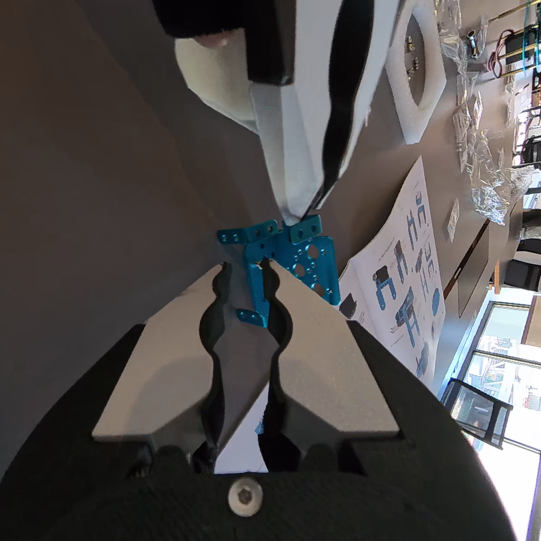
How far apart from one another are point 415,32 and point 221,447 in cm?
44.8

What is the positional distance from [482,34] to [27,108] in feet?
2.214

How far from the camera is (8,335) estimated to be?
0.103 metres

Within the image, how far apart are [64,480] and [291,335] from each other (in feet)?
0.206

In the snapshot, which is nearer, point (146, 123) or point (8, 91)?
point (8, 91)

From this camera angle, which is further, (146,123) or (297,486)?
(146,123)

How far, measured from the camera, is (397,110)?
331mm

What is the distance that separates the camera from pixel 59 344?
11.5cm

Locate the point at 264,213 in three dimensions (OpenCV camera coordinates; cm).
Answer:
(-0.5, -3.6, 19.8)

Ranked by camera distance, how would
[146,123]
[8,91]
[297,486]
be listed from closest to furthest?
[297,486], [8,91], [146,123]

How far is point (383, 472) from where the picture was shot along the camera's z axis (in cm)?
5.6

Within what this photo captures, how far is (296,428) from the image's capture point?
6.8cm

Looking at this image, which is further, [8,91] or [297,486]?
[8,91]

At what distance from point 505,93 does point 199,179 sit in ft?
2.817

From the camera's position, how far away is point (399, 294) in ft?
1.111

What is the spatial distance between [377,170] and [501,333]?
17.347ft

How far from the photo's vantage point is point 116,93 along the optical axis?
0.425 feet

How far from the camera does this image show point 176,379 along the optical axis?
73 millimetres

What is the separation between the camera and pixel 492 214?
68.9 cm

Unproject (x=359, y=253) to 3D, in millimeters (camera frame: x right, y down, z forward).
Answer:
(81, -14, 286)

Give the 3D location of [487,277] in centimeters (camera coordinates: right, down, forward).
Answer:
(53.3, 2.4, 77.6)

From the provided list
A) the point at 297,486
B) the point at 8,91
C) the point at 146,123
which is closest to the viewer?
the point at 297,486
